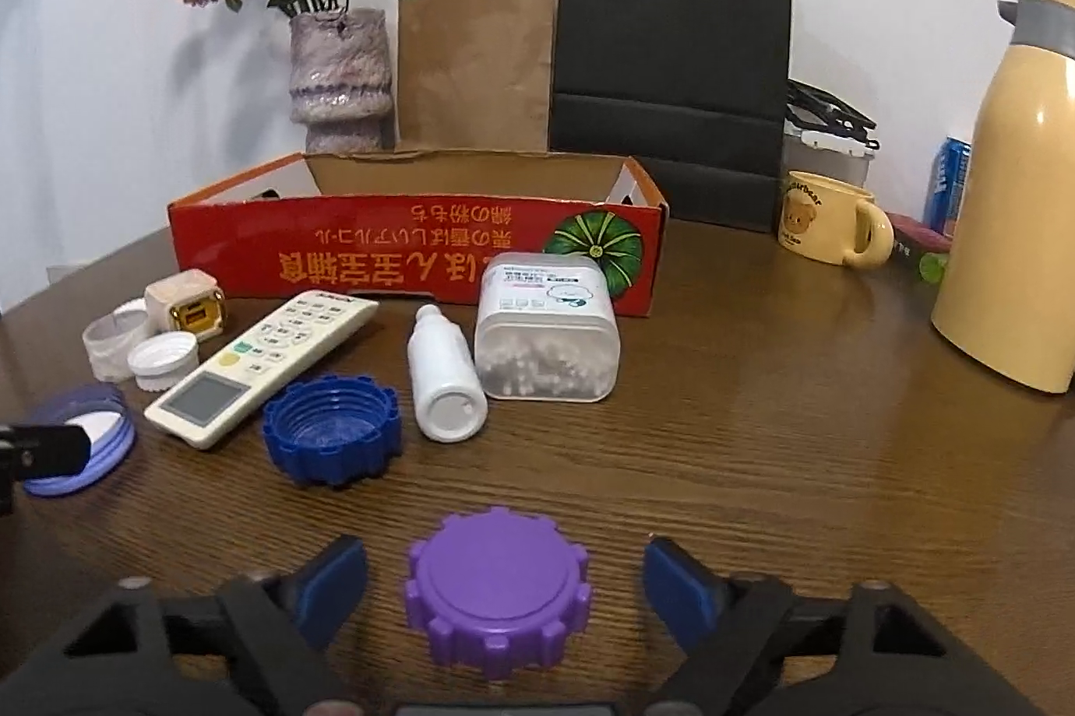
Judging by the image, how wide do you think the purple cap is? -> 5.2 centimeters.
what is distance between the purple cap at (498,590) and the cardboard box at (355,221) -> 26.0 centimeters.
